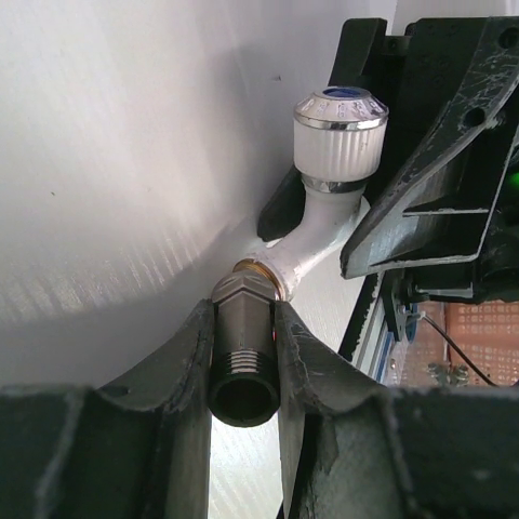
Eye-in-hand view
**Question:** Which way, right or left, is the wrong direction to pan the camera to centre the ribbed knob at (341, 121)?
**Answer:** left

**Question:** Would pushing the dark-grey metal fitting to the right, as seen from the camera, move it toward the ribbed knob?
**Answer:** yes

**Question:** If you crop this photo from the bottom edge upward, is the dark-grey metal fitting the last of the two to be cut away, compared with the ribbed knob?
**Answer:** no

